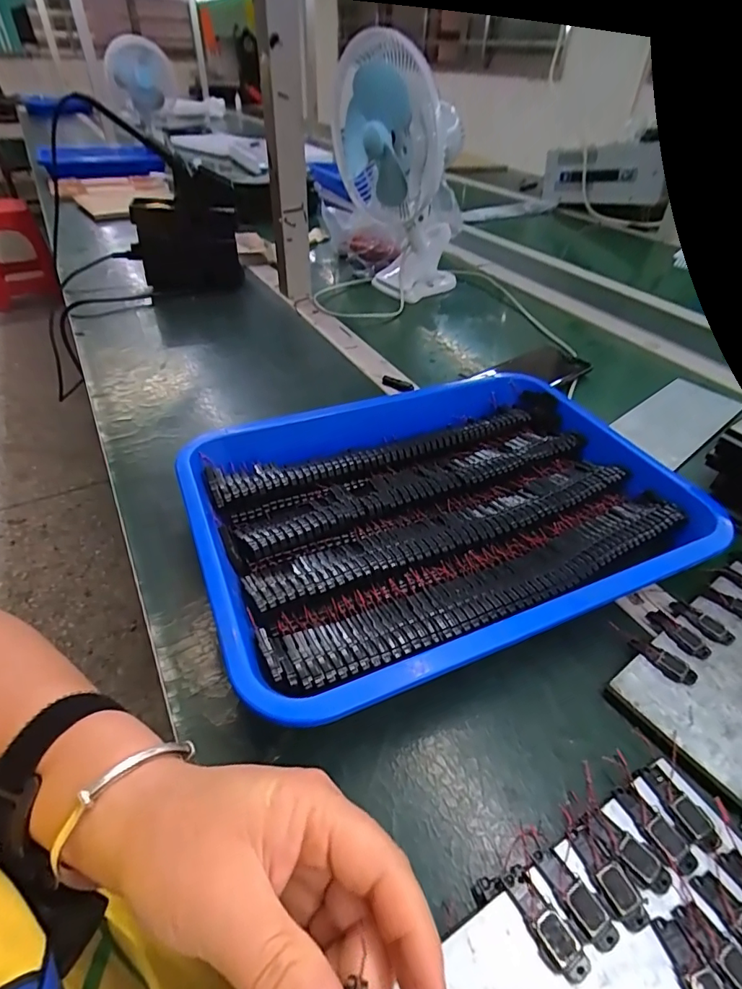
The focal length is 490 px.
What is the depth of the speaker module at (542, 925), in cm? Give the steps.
Edges: (507, 880), (583, 980)
Actual size ~ 5.2 cm
Size in pixels = sqrt((583 - 507)**2 + (980 - 880)**2) = 126 px
Distance = focal length * actual size / size in pixels = 490 * 5.2 / 126 = 20.2 cm
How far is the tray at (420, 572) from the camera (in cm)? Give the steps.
Edges: (216, 639), (724, 509)
Actual size ~ 41.0 cm
Size in pixels = sqrt((724 - 216)**2 + (639 - 509)**2) = 524 px
Distance = focal length * actual size / size in pixels = 490 * 41.0 / 524 = 38.3 cm
